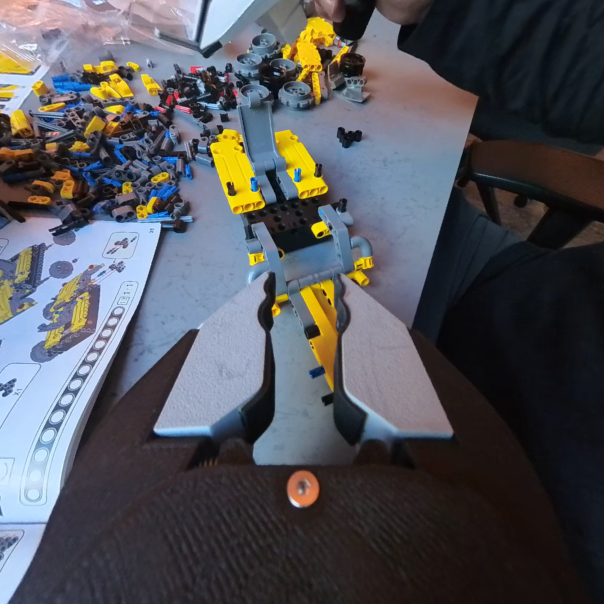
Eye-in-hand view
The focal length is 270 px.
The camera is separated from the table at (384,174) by 258 millimetres.
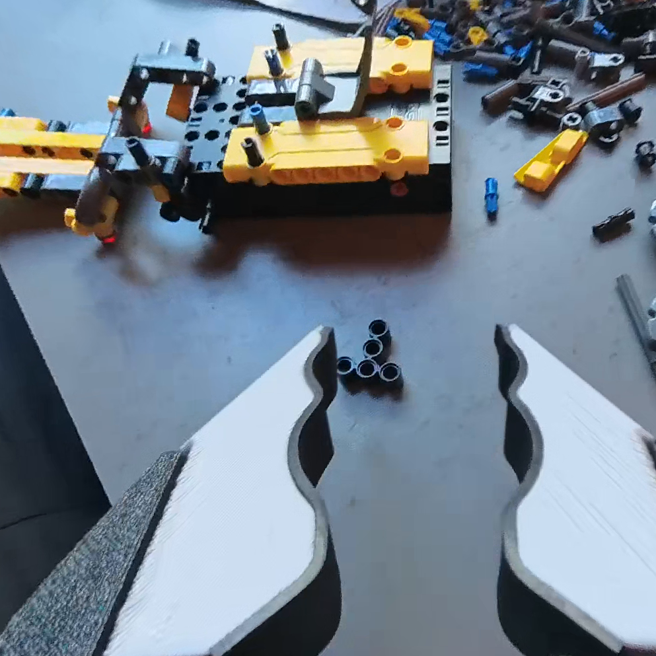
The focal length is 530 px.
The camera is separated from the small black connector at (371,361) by 181 millimetres.
